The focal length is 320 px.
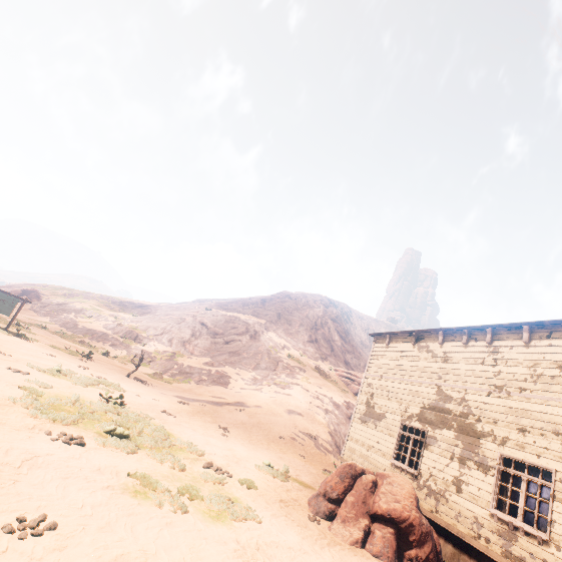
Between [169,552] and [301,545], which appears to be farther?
[301,545]

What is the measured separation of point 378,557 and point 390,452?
5.16 meters

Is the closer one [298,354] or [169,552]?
[169,552]

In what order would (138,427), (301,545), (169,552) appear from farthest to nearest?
(138,427)
(301,545)
(169,552)

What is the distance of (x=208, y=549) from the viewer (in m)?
5.11

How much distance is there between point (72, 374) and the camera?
46.9 feet

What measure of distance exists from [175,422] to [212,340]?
28195mm

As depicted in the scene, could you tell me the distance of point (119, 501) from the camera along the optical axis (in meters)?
5.49

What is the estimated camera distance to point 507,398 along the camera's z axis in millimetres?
9321

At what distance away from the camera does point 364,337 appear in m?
68.3

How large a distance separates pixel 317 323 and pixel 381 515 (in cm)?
4827

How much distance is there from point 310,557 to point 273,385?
23843mm

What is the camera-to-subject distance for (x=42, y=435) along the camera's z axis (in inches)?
268

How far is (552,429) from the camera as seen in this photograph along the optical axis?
800cm

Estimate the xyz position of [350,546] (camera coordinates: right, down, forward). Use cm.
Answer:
(166, 643, 758)

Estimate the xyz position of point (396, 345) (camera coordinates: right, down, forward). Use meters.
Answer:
(5.37, 3.08, 14.93)

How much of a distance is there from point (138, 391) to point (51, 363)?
4.26 meters

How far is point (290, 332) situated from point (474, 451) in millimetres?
41688

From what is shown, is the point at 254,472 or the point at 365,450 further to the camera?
the point at 365,450

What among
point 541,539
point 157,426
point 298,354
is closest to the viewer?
point 541,539

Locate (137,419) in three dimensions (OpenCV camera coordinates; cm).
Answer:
(-484, 473, 1067)

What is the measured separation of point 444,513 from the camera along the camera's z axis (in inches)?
371

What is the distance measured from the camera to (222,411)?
19.6m
